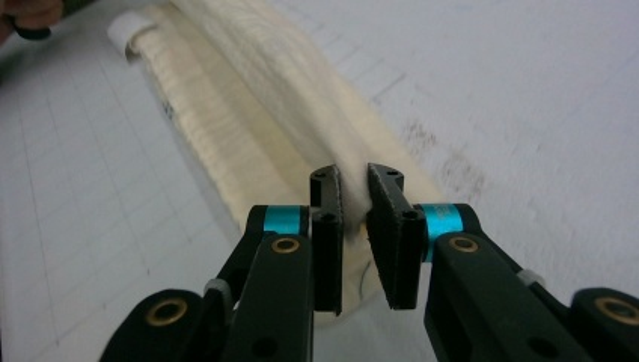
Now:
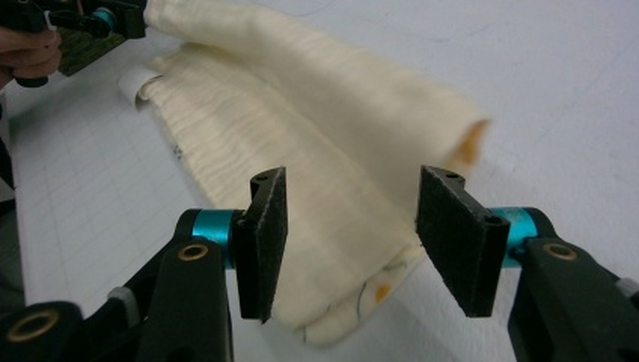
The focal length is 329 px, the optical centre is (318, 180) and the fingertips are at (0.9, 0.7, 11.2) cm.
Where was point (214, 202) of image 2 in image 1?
[207, 166]
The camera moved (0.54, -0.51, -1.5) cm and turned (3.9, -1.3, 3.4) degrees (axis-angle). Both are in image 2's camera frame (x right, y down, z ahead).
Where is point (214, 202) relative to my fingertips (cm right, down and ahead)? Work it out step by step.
In image 1: (207, 166)
Lens distortion: small
With the camera's turn undone = (207, 166) rotated by (-3.9, 1.3, -3.4) degrees = (215, 195)
Shift in y = 195 - 202 = -7 px, too small to triangulate
Estimated depth ≈ 19.6 cm
Right of the camera = (x - centre x) × depth / focal length = (214 - 318) × 19.6 / 329 = -6.2 cm
Down from the camera = (y - centre y) × depth / focal length = (202 - 180) × 19.6 / 329 = 1.3 cm
From the fingertips = (right, down, depth) - fingertips = (-6.2, 1.3, 19.6) - (0.9, 0.7, 11.2) = (-7.1, 0.6, 8.4) cm
If I closed now, would that point be between the fingertips? no
